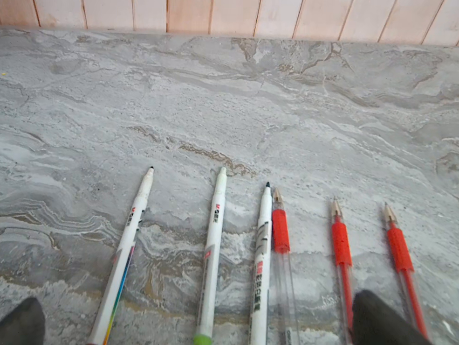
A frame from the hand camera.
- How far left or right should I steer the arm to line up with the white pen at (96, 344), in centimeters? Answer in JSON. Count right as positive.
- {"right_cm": -5.5}
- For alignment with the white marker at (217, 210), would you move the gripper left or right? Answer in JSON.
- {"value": "right"}
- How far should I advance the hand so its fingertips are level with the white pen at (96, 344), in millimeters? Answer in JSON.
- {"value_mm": 38}
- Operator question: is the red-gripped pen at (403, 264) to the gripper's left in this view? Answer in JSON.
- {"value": false}
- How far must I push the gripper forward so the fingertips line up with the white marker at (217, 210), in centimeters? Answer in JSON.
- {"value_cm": 11.9}
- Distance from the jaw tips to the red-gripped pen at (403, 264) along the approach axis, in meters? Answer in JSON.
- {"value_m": 0.089}
